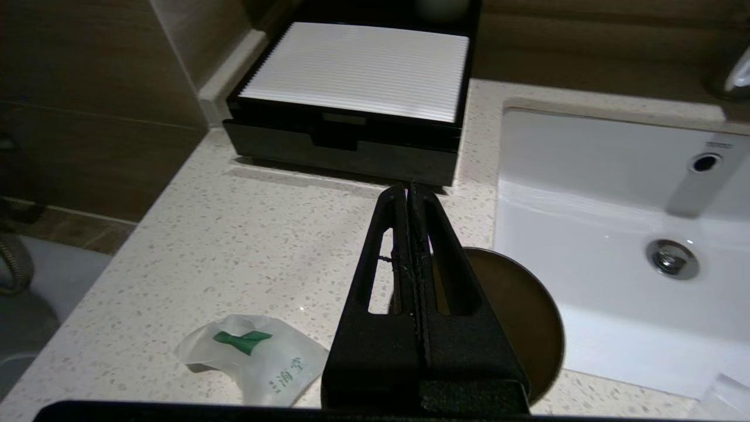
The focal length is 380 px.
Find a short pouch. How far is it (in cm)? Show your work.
Pixel: (257, 357)
Edge pixels: (206, 325), (306, 390)
Size in pixels = sqrt((306 - 206)^2 + (390 - 325)^2) = 119 px
Actual size ≈ 8.1 cm
Distance from the camera = focal length * actual size / size in pixels = 380 * 8.1 / 119 = 25.9 cm
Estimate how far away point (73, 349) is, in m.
0.280
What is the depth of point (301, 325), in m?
0.285
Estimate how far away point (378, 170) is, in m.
0.350
